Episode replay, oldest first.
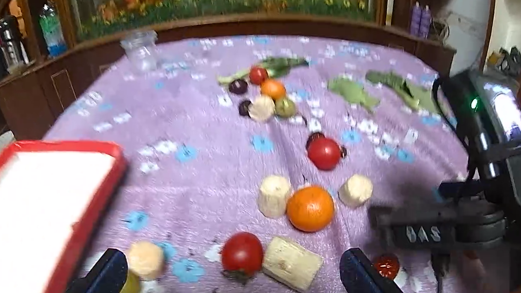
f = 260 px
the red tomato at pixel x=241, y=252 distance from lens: 158 mm
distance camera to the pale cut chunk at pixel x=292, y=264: 150 mm
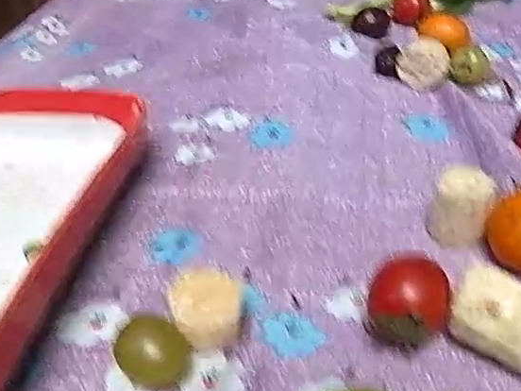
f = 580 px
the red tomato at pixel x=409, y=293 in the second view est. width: 28 mm
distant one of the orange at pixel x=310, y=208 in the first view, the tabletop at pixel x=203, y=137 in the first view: the tabletop
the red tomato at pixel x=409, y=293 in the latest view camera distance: 186 mm
